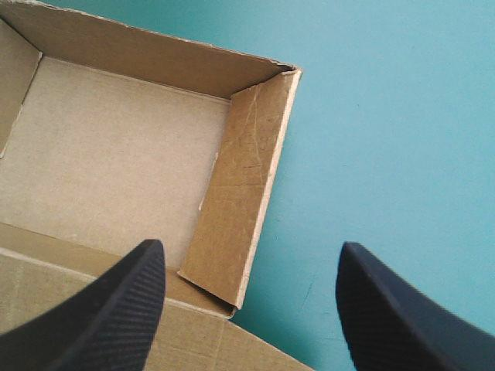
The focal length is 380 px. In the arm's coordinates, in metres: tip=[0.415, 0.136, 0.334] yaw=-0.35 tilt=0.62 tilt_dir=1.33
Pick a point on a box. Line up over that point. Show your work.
Box: pixel (140, 134)
Spot straight below the gripper: (265, 268)
Offset right in the picture ≈ -0.124 m
Offset up in the picture ≈ 0.126 m
Picture right, in the arm's axes = (cos(yaw), sin(yaw)) = (cos(-0.35), sin(-0.35)) = (0.939, -0.343)
Picture up, in the arm's axes = (-sin(yaw), cos(yaw)) = (0.343, 0.939)
Move = offset right · picture right + offset up · picture up = -0.124 · (0.939, -0.343) + 0.126 · (0.343, 0.939) = (-0.073, 0.161) m
New position = tip + move = (0.415, 0.136) + (-0.073, 0.161) = (0.342, 0.297) m
Length of the move = √((-0.073)² + 0.161²) = 0.177 m
Lined up to begin with (within 0.02 m)? 0.177 ≥ 0.02, so no
